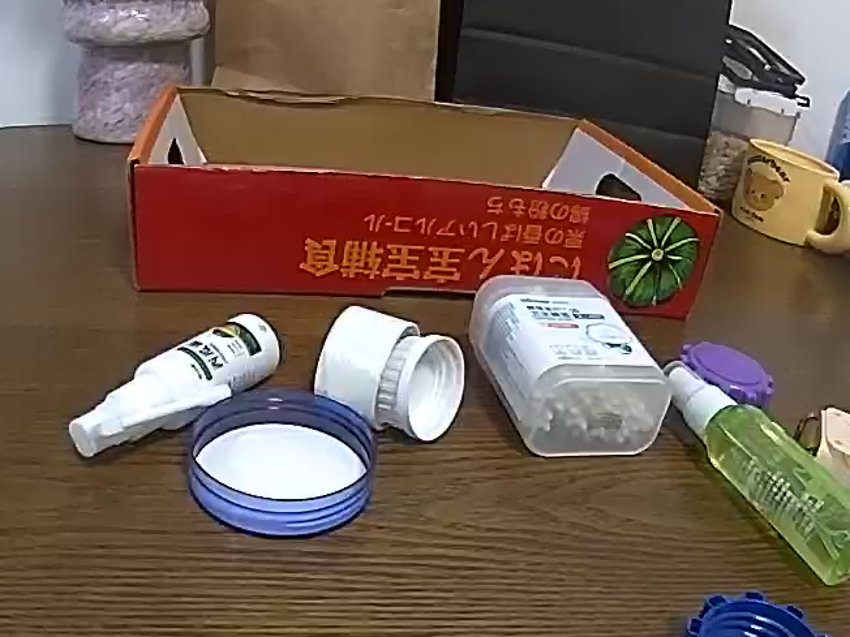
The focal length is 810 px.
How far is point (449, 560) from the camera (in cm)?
26.1
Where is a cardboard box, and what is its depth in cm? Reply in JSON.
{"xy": [252, 192], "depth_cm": 37.7}
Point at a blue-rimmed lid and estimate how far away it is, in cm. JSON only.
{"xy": [280, 463], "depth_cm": 29.3}
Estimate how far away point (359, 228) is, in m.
0.39
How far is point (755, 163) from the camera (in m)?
0.63
